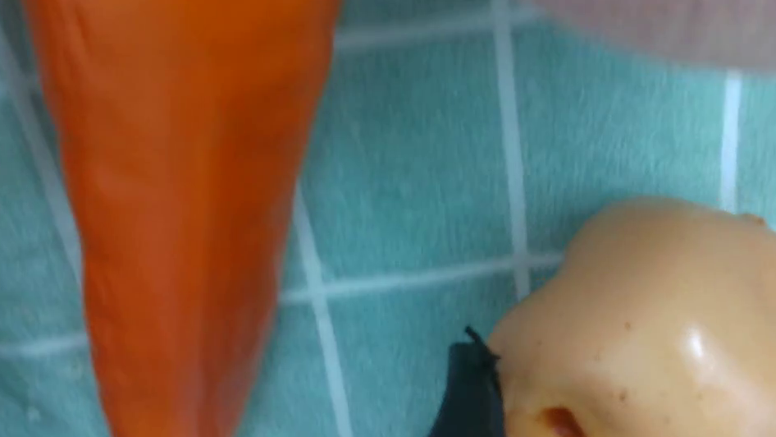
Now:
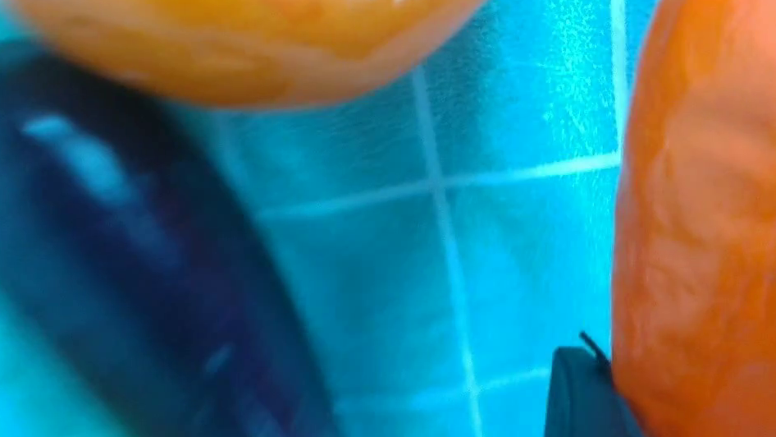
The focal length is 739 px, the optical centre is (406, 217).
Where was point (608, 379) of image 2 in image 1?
on the gripper
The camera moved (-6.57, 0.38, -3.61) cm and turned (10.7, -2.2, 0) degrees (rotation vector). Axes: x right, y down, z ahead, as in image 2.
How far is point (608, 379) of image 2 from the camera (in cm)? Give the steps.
In image 1: it moves with the camera, so can't triangulate
Depth by eye ≈ 10.0 cm
